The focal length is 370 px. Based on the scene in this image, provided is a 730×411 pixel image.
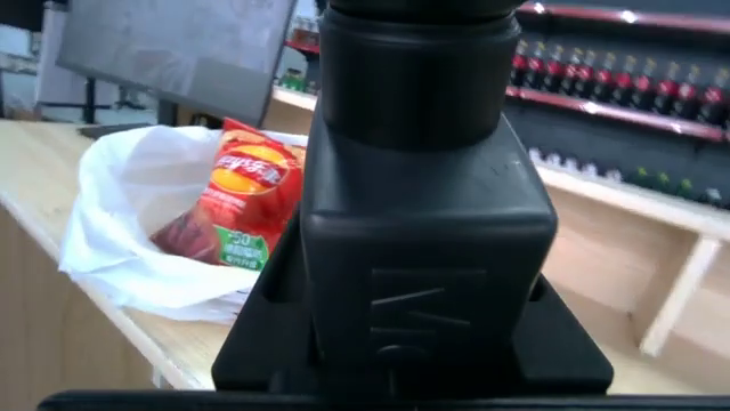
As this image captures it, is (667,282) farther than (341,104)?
Yes

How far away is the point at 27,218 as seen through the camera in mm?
400

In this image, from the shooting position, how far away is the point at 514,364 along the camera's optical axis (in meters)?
0.071

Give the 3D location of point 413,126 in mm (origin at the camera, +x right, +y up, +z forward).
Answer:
(8, 13, 62)

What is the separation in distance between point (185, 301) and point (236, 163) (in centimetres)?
15.4

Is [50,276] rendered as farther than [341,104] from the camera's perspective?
Yes

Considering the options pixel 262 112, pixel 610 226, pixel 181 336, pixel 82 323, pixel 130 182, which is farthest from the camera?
pixel 82 323

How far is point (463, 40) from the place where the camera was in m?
0.056

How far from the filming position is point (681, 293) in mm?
398

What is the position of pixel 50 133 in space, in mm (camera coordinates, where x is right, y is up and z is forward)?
(-630, 149, 745)

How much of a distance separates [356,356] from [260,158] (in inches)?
13.10

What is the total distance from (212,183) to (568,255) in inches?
19.12

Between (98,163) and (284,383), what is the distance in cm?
36.7

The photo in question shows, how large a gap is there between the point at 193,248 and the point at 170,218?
0.082 m

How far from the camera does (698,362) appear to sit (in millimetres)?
417

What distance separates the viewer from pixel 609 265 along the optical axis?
50.9 centimetres

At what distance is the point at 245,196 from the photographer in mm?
347

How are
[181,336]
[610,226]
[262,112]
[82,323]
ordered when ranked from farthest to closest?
[82,323], [262,112], [610,226], [181,336]

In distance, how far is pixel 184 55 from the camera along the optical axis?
73.7cm

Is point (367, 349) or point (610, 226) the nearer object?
point (367, 349)

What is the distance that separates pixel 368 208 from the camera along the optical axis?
2.17 inches

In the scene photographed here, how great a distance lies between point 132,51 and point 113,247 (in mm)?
659

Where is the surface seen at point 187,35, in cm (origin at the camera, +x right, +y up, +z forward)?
(-34.8, 33.7, 73.2)
